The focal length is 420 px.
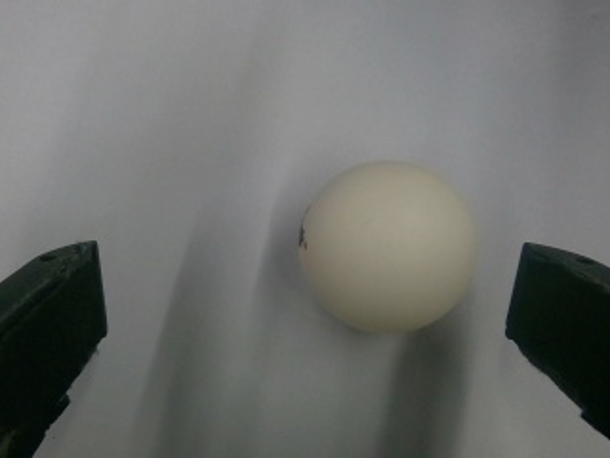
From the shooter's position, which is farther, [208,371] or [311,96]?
[311,96]

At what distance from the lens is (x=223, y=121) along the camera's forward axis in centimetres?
13.7

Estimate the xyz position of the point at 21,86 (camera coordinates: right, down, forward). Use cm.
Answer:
(-10.3, -5.2, 14.1)

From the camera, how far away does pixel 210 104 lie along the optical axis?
0.455 feet

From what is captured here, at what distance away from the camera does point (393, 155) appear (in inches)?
5.26

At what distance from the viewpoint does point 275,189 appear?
131 mm

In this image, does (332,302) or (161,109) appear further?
(161,109)

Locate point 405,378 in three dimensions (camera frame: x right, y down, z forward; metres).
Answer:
(0.027, 0.041, 0.117)

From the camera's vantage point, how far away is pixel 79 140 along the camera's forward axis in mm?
135

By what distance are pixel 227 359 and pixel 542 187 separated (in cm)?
10.7

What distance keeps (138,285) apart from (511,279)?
0.110 m

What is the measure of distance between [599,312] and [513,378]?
0.054 metres

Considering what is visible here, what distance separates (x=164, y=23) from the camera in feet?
0.483

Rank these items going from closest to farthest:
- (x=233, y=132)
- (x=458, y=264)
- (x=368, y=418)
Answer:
(x=458, y=264)
(x=368, y=418)
(x=233, y=132)

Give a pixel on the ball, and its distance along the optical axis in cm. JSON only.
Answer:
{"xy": [387, 247], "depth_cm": 8.7}

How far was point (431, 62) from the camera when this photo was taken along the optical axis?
14.2 centimetres

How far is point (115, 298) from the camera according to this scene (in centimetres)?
12.2

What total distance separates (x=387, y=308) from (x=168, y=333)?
0.066 m
